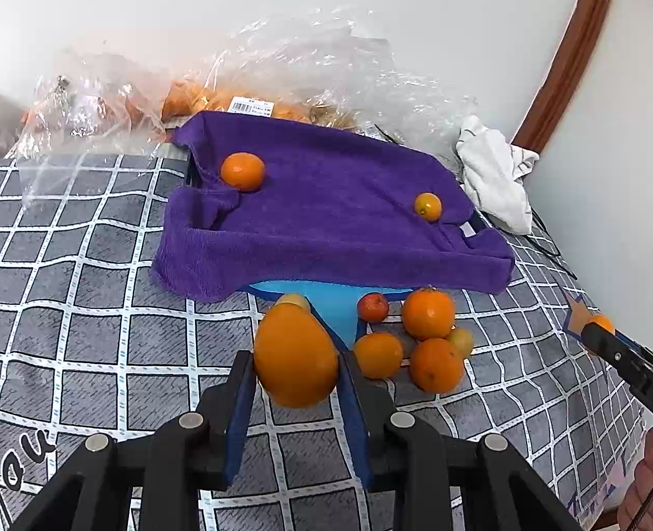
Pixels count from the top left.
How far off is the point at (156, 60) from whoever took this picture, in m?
Measured from the camera, the point at (156, 60) is 0.355 m away.
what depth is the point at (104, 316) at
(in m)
Looking through the camera, the point at (104, 316) is about 0.161 m away.
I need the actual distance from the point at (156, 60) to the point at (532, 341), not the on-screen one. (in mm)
A string stretched from the point at (156, 60) to the point at (532, 341) would measure 624 mm.
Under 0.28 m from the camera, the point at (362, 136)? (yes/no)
No
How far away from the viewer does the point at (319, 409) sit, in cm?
The depth of the point at (319, 409) is 17.6 cm.
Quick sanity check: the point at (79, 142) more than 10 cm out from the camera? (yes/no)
Yes
